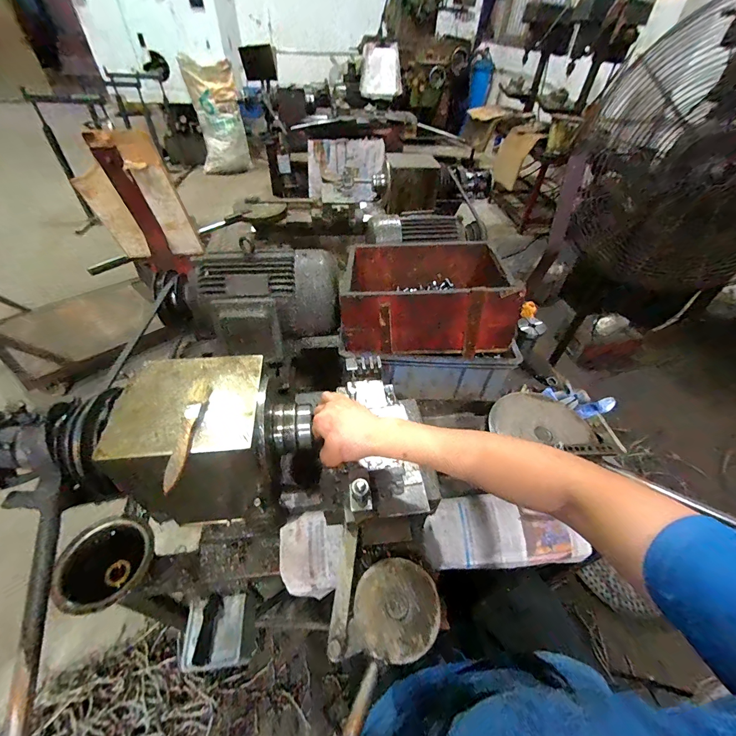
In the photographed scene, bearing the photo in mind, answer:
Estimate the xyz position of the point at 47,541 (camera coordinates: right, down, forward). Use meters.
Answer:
(-0.363, 0.196, 0.387)

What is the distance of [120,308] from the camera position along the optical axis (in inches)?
80.13

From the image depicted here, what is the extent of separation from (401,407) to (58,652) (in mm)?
1409

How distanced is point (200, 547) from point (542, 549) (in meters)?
0.597

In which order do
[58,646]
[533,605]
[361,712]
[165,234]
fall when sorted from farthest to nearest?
[58,646], [165,234], [533,605], [361,712]

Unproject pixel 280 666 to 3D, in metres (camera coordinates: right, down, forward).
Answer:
(-0.263, 0.892, 1.021)

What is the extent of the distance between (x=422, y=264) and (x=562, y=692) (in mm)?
799

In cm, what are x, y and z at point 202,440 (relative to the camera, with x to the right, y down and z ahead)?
(-19.4, 8.5, 40.0)

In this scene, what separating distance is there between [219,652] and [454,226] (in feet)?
3.588

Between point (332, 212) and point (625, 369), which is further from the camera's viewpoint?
point (625, 369)

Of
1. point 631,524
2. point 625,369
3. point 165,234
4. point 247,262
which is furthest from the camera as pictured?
point 625,369

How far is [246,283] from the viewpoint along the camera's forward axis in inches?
26.33

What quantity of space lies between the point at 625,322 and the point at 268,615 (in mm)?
2296

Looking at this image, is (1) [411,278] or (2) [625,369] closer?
(1) [411,278]

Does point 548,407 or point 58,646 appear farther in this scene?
point 58,646

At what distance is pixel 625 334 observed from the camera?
6.590ft

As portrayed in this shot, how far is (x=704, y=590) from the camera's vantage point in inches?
9.23

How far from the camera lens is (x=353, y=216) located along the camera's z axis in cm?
120.6

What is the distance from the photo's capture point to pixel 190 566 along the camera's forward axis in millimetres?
580

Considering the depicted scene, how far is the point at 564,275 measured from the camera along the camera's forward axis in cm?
249.5

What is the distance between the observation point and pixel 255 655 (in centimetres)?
103.0

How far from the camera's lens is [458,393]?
2.720 feet

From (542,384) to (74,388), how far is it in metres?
2.006
